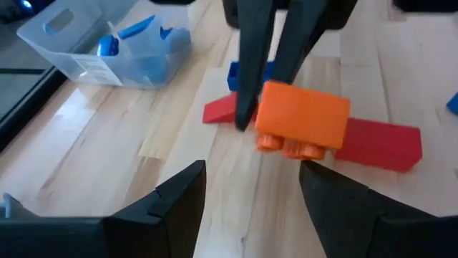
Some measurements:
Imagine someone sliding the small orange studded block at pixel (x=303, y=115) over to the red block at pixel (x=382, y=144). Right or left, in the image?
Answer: right
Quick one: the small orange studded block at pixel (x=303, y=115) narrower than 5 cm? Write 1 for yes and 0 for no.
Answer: 1
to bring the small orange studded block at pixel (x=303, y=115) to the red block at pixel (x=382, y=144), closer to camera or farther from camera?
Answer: farther
